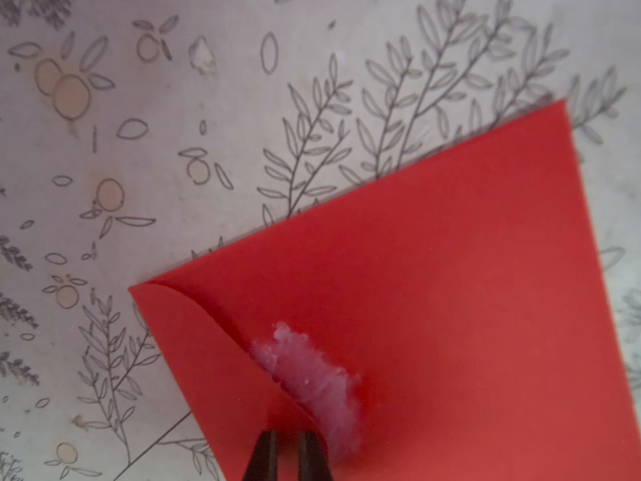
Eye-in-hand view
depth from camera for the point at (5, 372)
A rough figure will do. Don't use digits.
ninety-four millimetres

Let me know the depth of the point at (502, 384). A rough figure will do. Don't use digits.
eighty millimetres

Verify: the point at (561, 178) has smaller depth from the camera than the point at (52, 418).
yes

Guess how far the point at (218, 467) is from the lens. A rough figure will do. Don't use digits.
ninety-two millimetres

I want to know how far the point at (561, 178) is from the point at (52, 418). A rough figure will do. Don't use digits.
one hundred forty-nine millimetres

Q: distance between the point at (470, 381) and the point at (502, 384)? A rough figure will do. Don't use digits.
seven millimetres

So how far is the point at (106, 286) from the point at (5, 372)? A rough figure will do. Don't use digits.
fifty millimetres

